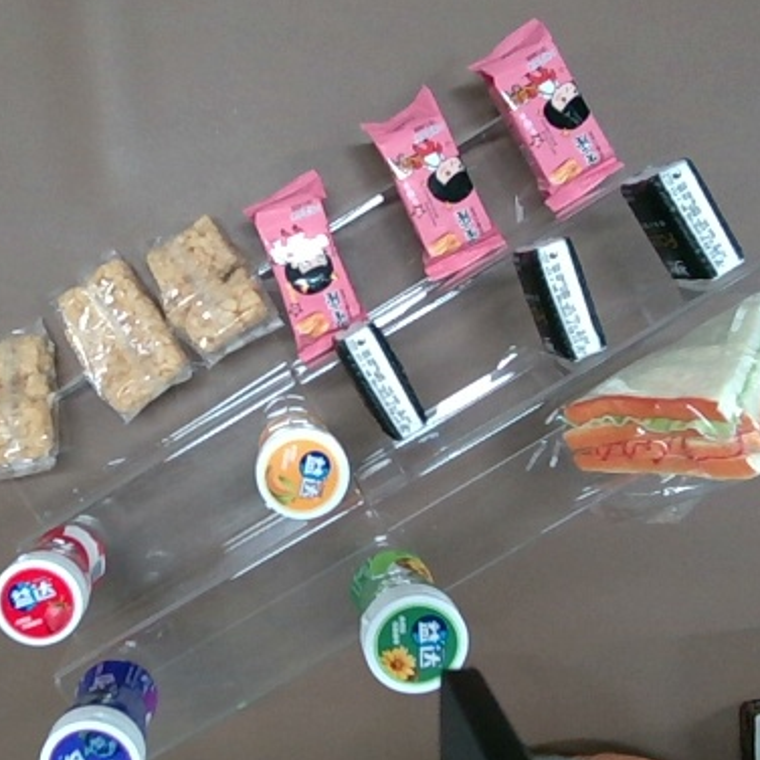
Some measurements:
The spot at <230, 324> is 0.062 m above the table.
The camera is 0.620 m above the table.
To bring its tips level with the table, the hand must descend 0.472 m.
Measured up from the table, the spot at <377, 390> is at 0.144 m.
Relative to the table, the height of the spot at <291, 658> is 0.000 m.
